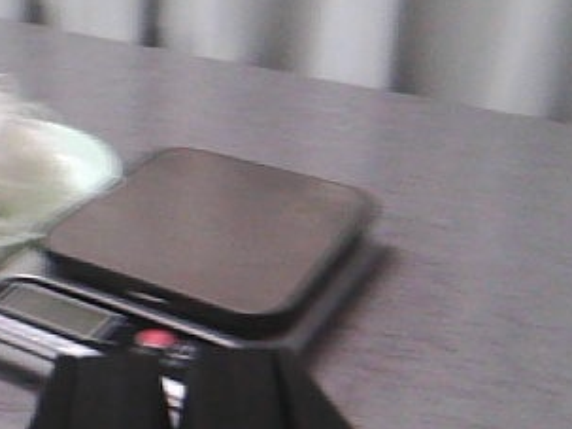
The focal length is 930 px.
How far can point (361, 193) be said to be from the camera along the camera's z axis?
515 mm

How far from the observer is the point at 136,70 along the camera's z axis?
0.773 m

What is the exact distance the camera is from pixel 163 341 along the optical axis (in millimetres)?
403

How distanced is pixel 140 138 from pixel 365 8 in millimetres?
243

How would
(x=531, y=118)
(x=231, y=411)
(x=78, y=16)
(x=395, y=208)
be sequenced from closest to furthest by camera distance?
(x=231, y=411) < (x=395, y=208) < (x=531, y=118) < (x=78, y=16)

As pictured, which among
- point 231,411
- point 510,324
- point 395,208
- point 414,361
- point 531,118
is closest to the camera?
point 231,411

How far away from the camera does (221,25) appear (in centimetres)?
83.4

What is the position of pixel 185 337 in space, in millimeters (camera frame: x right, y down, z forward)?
(-44, 54, 407)

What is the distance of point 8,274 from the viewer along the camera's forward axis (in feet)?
1.434

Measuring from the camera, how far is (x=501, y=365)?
45.4 centimetres

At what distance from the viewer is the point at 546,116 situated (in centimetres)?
77.7

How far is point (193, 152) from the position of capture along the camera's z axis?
54.6cm

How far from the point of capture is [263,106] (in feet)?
2.380

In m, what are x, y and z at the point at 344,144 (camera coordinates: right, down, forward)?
(0.041, -0.050, 0.670)

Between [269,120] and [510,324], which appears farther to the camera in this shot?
[269,120]

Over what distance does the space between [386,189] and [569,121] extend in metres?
0.237

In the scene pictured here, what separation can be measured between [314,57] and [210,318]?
0.450 meters

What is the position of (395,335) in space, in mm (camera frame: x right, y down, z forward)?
(52, 58, 466)

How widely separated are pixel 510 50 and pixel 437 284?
0.314 m

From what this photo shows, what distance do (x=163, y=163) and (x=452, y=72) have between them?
352 mm

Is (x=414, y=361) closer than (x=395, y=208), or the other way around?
(x=414, y=361)

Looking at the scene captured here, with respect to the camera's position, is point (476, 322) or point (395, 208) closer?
point (476, 322)

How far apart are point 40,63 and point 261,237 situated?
1.287 feet
